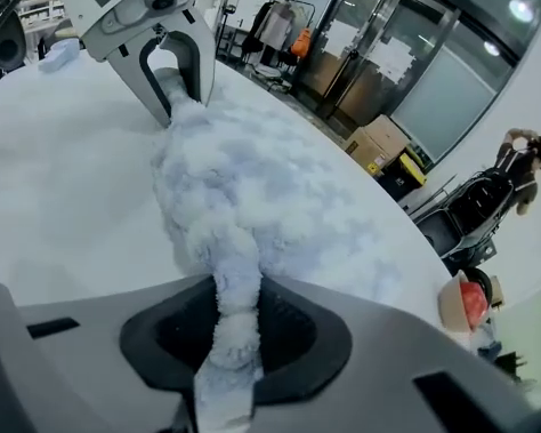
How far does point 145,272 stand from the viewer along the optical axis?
0.287ft

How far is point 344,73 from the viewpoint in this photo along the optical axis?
2.050 m

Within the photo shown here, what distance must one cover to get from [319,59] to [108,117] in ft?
10.929

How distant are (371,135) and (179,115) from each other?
83.69 inches

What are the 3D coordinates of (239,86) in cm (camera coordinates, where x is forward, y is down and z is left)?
(30.5, -28.1, 6.0)

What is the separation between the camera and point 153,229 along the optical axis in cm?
10.1

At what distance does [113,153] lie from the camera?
4.20 inches

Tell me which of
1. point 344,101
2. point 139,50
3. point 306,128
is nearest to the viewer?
point 139,50

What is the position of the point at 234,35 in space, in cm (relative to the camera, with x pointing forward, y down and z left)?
(222.3, -347.7, 55.7)

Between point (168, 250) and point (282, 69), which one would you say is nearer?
point (168, 250)

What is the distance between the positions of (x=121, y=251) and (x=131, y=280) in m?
0.020

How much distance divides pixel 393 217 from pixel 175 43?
0.409 m

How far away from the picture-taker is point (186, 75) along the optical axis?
13.7 cm

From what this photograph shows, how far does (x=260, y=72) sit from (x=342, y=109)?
5.284ft

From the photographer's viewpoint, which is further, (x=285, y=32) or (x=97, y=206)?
(x=285, y=32)

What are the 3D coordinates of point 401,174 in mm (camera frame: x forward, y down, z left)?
(1722, -417, -1485)

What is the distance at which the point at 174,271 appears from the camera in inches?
3.79

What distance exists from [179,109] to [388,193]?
2323 mm

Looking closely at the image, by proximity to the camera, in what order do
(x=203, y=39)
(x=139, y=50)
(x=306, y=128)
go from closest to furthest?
(x=139, y=50) < (x=203, y=39) < (x=306, y=128)

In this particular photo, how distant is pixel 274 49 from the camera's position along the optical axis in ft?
8.423

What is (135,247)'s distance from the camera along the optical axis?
9.0 cm

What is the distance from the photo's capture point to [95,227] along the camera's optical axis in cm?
8.0

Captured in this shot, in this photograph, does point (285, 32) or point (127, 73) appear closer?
point (127, 73)
